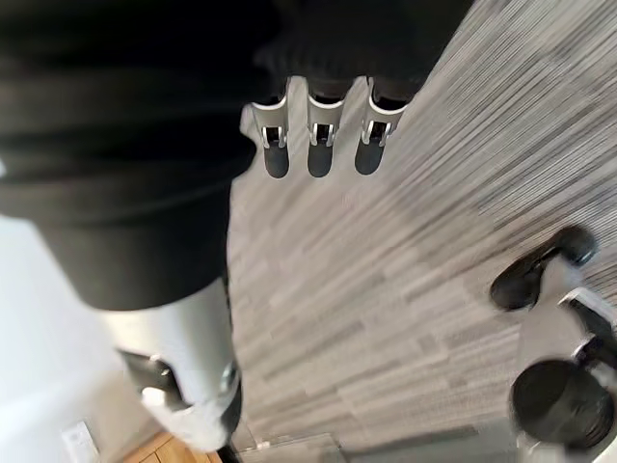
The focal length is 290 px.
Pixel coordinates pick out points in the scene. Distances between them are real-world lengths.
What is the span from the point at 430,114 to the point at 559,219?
0.282 m

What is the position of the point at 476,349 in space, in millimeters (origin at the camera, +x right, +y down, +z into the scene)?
(355, 215, 586)

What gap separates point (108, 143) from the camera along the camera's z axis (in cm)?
5.1

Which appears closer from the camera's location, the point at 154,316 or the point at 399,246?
the point at 154,316

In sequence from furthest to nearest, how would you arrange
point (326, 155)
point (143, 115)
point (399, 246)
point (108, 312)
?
point (399, 246) > point (326, 155) > point (108, 312) > point (143, 115)

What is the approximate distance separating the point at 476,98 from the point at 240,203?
683 mm

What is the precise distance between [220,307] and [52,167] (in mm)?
55

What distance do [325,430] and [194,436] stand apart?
91.8 cm

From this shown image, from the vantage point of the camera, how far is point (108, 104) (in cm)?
4.7

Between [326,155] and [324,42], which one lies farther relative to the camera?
[326,155]

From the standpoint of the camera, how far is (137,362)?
0.276 ft

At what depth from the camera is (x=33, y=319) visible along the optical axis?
114.2cm

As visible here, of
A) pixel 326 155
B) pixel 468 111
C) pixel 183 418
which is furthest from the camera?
pixel 468 111

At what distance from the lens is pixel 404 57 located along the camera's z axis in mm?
68

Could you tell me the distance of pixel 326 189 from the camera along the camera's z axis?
725 millimetres

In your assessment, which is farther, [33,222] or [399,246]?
[399,246]

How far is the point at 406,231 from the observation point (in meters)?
0.623

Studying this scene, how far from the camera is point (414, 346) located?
665mm

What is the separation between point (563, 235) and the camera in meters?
0.458

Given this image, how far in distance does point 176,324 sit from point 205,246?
0.024m

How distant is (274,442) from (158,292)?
3.930 feet

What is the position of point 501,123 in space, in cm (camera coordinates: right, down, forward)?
(33.9, -20.1, 49.0)

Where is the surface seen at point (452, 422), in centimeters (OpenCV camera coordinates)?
(33.5, 39.7, 64.0)
